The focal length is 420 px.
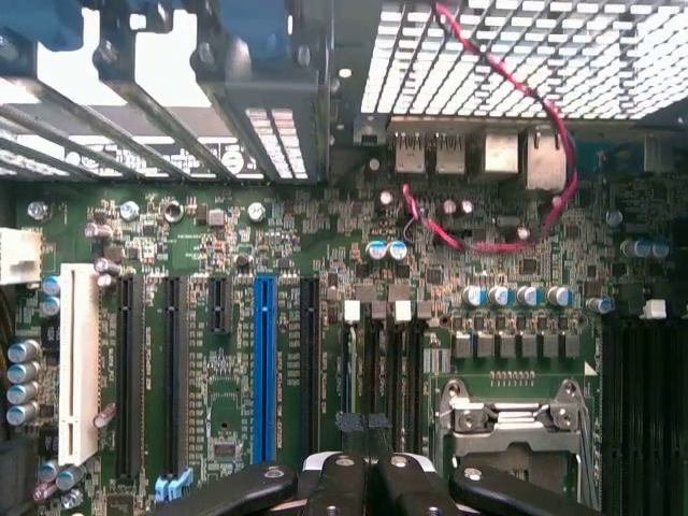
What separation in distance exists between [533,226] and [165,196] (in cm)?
17.6

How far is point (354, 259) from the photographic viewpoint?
20.0cm

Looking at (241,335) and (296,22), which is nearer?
(296,22)

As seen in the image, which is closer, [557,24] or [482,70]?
[557,24]

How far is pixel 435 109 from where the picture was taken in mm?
160

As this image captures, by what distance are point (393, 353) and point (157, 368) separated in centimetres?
11.1

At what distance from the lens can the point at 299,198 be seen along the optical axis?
0.20 meters

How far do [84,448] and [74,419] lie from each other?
0.57 inches

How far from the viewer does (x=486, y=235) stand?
20.3 centimetres

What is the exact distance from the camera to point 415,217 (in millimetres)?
194

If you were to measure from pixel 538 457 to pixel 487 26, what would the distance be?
188 millimetres

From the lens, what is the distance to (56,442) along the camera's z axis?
19.0 cm

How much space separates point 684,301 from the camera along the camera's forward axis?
7.52 inches

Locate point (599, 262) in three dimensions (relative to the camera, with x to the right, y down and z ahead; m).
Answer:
(0.125, 0.000, 0.205)

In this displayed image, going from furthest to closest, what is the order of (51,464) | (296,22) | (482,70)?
(51,464) > (482,70) > (296,22)

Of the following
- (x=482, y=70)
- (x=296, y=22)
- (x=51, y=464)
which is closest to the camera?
(x=296, y=22)

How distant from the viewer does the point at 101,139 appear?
0.446ft

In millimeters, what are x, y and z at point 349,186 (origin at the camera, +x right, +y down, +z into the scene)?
(3, -36, 201)

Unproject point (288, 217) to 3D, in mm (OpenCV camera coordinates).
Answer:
(-26, -21, 200)

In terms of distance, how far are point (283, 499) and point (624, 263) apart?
199 millimetres

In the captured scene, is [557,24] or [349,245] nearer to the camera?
[557,24]

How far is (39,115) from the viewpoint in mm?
114

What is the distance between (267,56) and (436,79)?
0.07 metres
